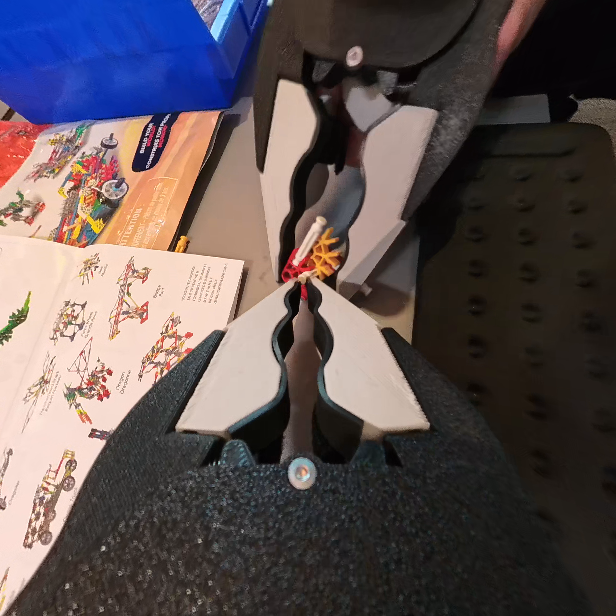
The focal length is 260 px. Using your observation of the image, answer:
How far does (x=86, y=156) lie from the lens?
26.0 cm

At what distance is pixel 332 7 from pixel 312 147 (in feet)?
0.148

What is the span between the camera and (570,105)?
0.616ft

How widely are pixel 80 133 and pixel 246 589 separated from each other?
15.70 inches

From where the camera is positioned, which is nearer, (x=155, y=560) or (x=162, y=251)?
(x=155, y=560)

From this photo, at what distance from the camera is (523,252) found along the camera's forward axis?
0.446ft

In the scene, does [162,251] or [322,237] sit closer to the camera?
[322,237]

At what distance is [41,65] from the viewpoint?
238 millimetres

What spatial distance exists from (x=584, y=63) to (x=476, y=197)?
0.427ft

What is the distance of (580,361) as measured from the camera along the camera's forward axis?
11.5 centimetres

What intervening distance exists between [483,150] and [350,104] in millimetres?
97

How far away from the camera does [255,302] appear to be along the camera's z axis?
7.01 inches

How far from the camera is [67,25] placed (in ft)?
0.666

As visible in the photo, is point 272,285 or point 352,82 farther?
point 272,285

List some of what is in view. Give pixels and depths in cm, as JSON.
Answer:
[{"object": "blue bin", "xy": [110, 56], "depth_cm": 22.1}, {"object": "grey table", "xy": [230, 186], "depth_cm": 21.9}, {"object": "picture-covered box", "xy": [126, 180], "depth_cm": 23.4}, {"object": "black chair seat", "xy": [520, 300], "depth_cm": 12.9}]

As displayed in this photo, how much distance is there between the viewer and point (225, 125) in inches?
9.71

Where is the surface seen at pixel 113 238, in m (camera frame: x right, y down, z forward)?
(-0.155, -0.055, 0.206)

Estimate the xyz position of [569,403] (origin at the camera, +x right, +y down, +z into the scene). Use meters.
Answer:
(0.112, 0.041, 0.111)
